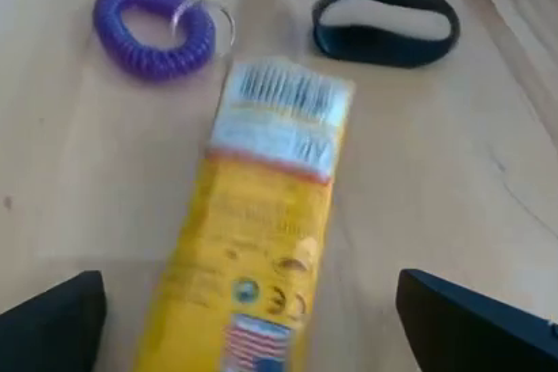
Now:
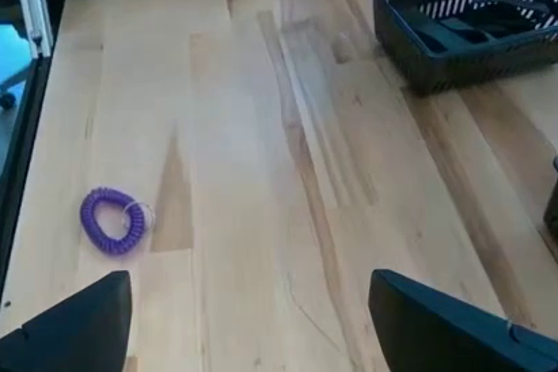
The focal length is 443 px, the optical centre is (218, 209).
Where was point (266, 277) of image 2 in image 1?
[453, 153]
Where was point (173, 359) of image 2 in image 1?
hidden
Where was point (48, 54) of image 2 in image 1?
out of view
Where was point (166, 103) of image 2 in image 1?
out of view
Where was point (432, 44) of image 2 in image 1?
out of view
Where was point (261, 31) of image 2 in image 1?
out of view
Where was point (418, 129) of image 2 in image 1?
out of view
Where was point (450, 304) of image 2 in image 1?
on the gripper
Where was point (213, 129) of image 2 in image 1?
out of view
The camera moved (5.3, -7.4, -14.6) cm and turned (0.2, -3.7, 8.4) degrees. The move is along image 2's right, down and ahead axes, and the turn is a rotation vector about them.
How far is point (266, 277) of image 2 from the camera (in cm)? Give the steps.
Match in image 1: (453, 153)
Lens distortion: small
Corrected for the turn = (453, 153) rotated by (-0.2, 3.7, -8.4) degrees = (480, 115)
Disparity in x = 480 - 266 = 214 px
Pixels from centre = 480 - 218 = 262 px
Depth = (focal length × move right - pixels from centre × move ahead) / disparity = (443 × 5.3 - 262 × (-14.6)) / 214 = (2347.9 - (-3825.2)) / 214 = 6173.1 / 214 = 28.8 cm
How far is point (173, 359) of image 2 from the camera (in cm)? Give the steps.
Match in image 1: hidden, so can't triangulate
Depth ≈ 26.3 cm
